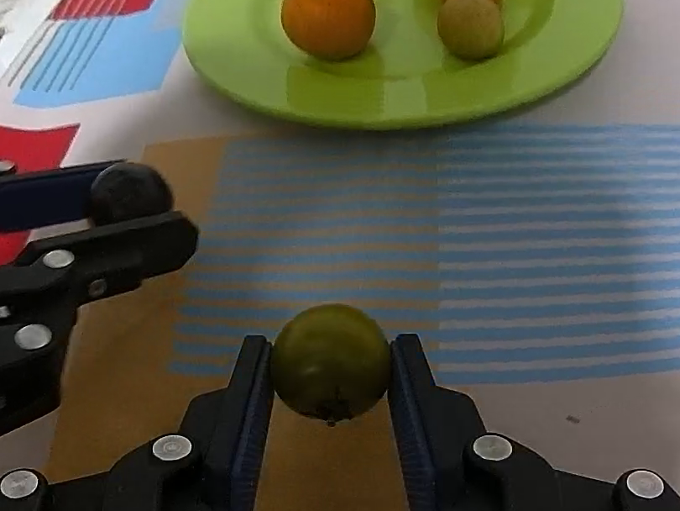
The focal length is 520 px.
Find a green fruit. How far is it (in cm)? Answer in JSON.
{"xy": [332, 373], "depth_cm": 10.2}
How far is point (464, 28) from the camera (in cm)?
19.3
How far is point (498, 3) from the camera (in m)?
0.21
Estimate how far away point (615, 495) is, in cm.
6.2
